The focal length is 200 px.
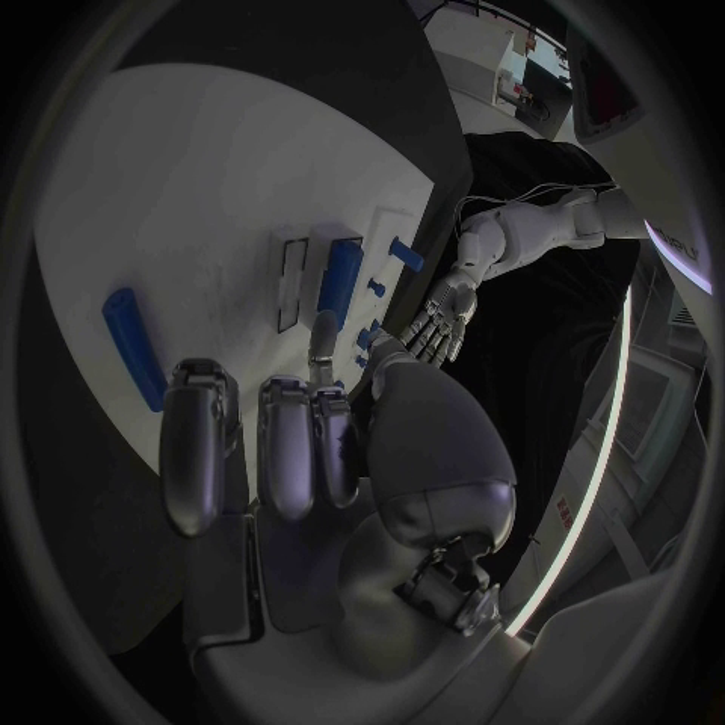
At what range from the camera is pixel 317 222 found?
0.423 ft

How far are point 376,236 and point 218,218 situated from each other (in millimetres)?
157

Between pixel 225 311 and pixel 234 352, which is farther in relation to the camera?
pixel 234 352

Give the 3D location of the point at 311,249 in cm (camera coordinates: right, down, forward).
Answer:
(-2.9, -5.8, 12.3)

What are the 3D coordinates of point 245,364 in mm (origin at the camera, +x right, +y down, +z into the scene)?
(-84, 2, 140)

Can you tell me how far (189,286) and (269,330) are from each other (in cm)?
7.2

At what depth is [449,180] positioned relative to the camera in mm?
315

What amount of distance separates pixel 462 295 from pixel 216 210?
370mm

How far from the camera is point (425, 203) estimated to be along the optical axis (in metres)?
0.271

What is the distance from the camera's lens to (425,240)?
380 mm

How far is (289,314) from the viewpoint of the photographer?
0.140m

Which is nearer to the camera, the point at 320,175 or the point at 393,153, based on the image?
the point at 320,175

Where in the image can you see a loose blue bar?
(133,348)

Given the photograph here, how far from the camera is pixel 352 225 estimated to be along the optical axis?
0.162m

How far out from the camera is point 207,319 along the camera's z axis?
0.094 meters

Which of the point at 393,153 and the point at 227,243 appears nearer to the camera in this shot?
the point at 227,243

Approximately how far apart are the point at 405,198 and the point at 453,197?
0.301 m

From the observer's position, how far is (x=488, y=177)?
875 millimetres
